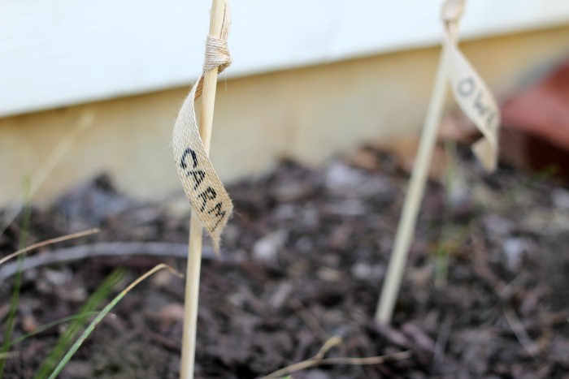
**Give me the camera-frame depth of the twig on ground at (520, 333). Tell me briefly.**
Looks like 53.0cm.

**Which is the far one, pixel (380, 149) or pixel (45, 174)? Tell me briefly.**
pixel (380, 149)

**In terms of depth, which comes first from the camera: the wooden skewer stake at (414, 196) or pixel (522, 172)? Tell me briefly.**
The wooden skewer stake at (414, 196), it seems.

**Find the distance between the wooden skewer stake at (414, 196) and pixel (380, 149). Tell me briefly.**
My estimate is 20.8cm.

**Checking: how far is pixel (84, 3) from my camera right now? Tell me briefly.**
Depth: 49.5cm.

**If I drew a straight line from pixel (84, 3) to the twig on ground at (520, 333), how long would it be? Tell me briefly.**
roughly 26.9cm

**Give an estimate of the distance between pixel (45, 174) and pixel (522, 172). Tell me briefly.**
Estimated: 32.5cm.

